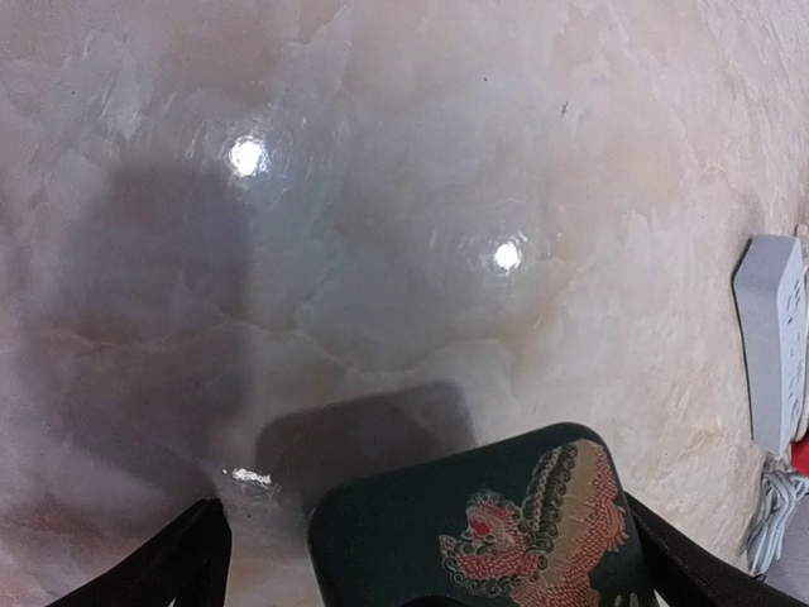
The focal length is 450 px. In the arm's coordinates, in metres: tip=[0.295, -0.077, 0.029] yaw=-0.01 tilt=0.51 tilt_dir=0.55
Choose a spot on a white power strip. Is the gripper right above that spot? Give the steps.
White power strip: pixel (767, 281)
Spot straight below the gripper: (374, 478)
Error right in the image: about 0.186 m
Error up in the image: about 0.043 m
Image right, in the arm's axes = (cos(yaw), sin(yaw)) = (cos(-0.01), sin(-0.01)) = (1.000, -0.010)
Image up, in the arm's axes = (-sin(yaw), cos(yaw)) = (0.010, 1.000)
Move = error right * image right + error up * image up = 0.186 * (1.000, -0.010) + 0.043 * (0.010, 1.000) = (0.186, 0.041) m
Goal = tip + move = (0.295, -0.077) + (0.186, 0.041) = (0.481, -0.036) m
Distance to move = sqrt(0.186^2 + 0.041^2) = 0.190 m
Lined up (within 0.02 m)? 0.190 >= 0.02, so no
